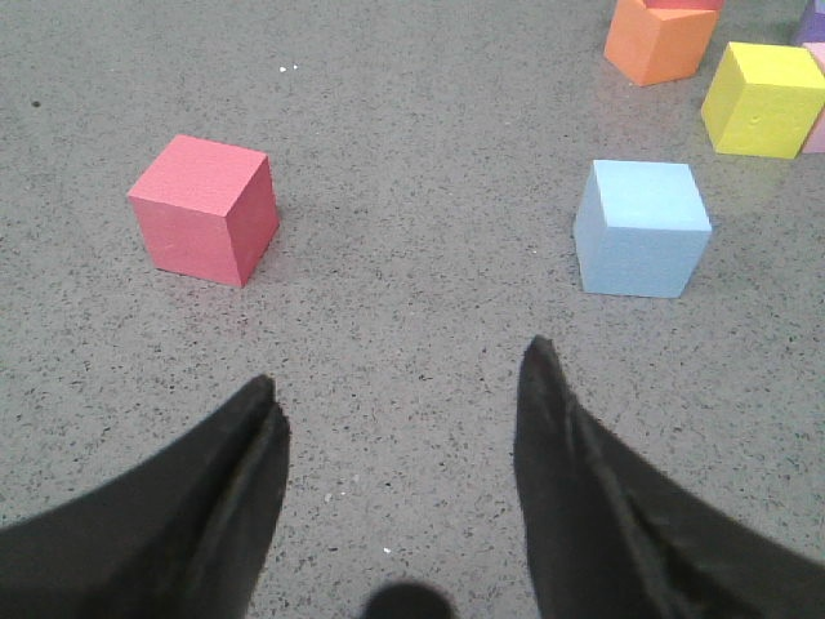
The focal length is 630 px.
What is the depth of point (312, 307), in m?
0.385
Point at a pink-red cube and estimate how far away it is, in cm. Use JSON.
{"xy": [201, 200], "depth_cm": 35.7}
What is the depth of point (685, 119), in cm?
53.0
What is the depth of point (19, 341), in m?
0.364
